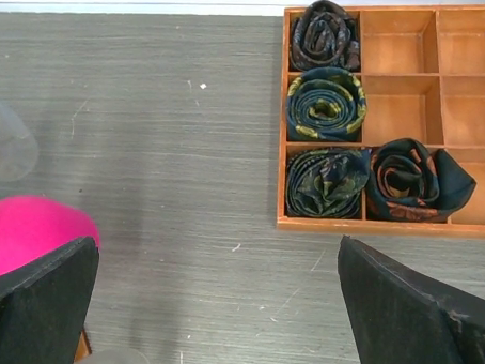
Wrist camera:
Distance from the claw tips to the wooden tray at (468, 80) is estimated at 443 millimeters.
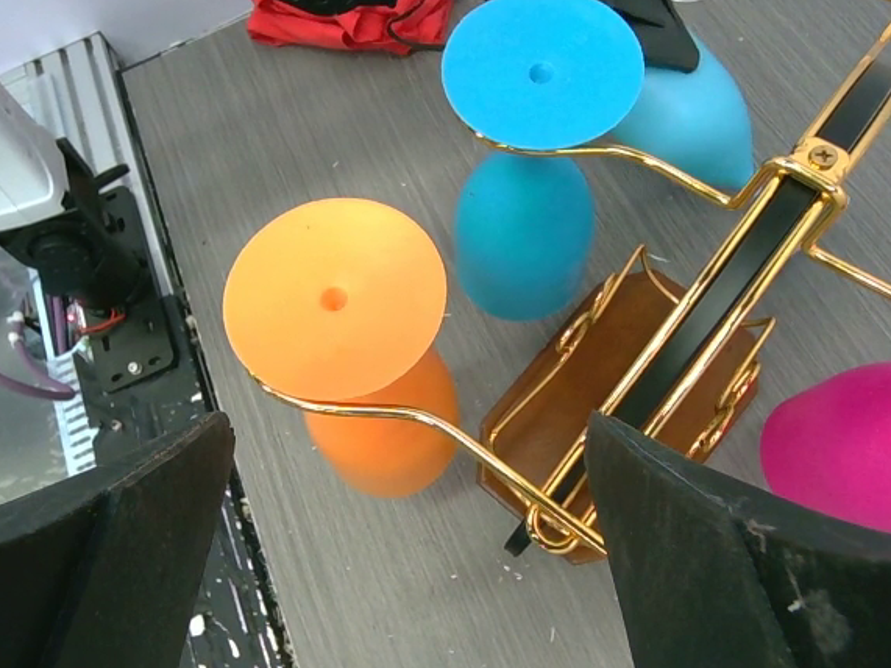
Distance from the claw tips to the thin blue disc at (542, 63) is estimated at 163 millimeters.
